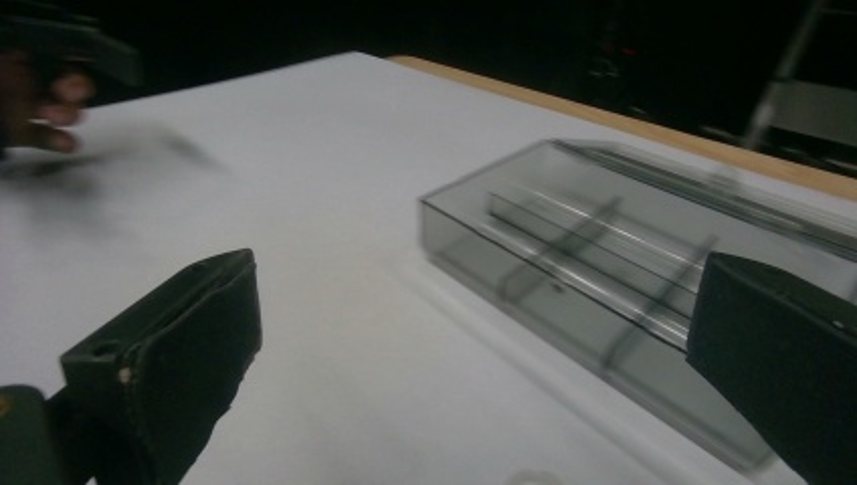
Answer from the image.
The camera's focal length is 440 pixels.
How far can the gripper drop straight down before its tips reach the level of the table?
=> The fingertips are 9.9 cm off the table.
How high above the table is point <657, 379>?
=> Relative to the table, the height of point <657, 379> is 2.3 cm.
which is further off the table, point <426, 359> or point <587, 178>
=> Of point <426, 359> and point <587, 178>, point <587, 178> is higher.
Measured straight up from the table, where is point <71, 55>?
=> Point <71, 55> is 9.2 cm above the table.
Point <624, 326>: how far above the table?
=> Point <624, 326> is 4.0 cm above the table.
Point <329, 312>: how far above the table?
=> Relative to the table, the height of point <329, 312> is 0.0 cm.
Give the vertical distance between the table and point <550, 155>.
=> Measured up from the table, point <550, 155> is at 3.6 cm.
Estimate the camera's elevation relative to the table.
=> The camera is 17.2 cm above the table.
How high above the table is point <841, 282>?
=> Relative to the table, the height of point <841, 282> is 2.8 cm.
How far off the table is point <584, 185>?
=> Point <584, 185> is 2.1 cm above the table.
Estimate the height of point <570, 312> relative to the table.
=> Measured up from the table, point <570, 312> is at 3.0 cm.
